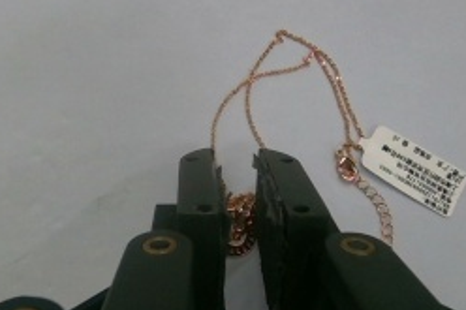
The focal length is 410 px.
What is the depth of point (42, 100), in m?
0.118
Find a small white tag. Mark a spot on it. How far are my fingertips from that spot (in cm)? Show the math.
Where the fingertips would meet: pixel (245, 202), depth ≈ 11.2 cm
Small white tag: pixel (397, 160), depth ≈ 11.8 cm
Ahead = object depth − fingertip depth = 11.8 − 11.2 = 0.6 cm
Right of the fingertips ≈ 4.5 cm
Down from the fingertips ≈ -1.2 cm
Straight-line distance = √(ahead² + right² + down²) = √(0.6² + 4.5² + (-1.2)²) = 4.7 cm
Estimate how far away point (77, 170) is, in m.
0.112
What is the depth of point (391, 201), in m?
0.115
